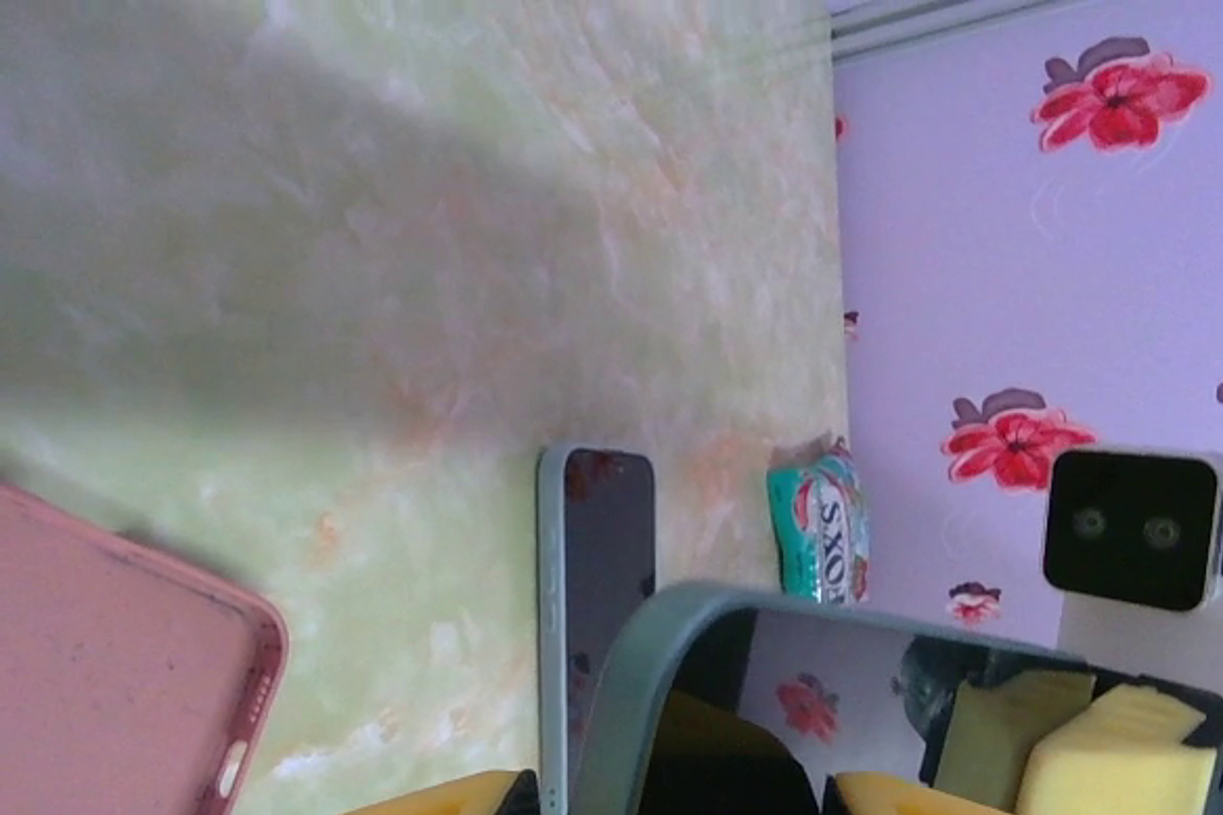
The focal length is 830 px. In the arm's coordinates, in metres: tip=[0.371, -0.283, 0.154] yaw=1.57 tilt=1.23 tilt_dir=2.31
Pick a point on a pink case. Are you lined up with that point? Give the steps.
Pink case: pixel (141, 665)
Going straight down, the gripper lands at: (30, 708)
Error right in the image ≈ 0.019 m
Error up in the image ≈ 0.008 m
Image right, in the arm's axes = (cos(yaw), sin(yaw)) = (cos(1.57), sin(1.57)) = (0.001, 1.000)
Image up, in the arm's axes = (-sin(yaw), cos(yaw)) = (-1.000, 0.001)
Move = error right × image right + error up × image up = 0.019 × (0.001, 1.000) + 0.008 × (-1.000, 0.001) = (-0.008, 0.019) m
New position = tip + move = (0.371, -0.283) + (-0.008, 0.019) = (0.363, -0.264) m
Distance to move = √((-0.008)² + 0.019²) = 0.021 m
Lined up (within 0.02 m)? 0.021 ≥ 0.02, so no
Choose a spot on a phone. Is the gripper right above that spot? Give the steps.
Phone: pixel (593, 491)
Going straight down, the gripper lands at: (30, 708)
Error right in the image ≈ 0.176 m
Error up in the image ≈ 0.072 m
Image right, in the arm's axes = (cos(yaw), sin(yaw)) = (cos(1.57), sin(1.57)) = (0.001, 1.000)
Image up, in the arm's axes = (-sin(yaw), cos(yaw)) = (-1.000, 0.001)
Move = error right × image right + error up × image up = 0.176 × (0.001, 1.000) + 0.072 × (-1.000, 0.001) = (-0.072, 0.176) m
New position = tip + move = (0.371, -0.283) + (-0.072, 0.176) = (0.299, -0.107) m
Distance to move = √((-0.072)² + 0.176²) = 0.190 m
Lined up (within 0.02 m)? 0.190 ≥ 0.02, so no
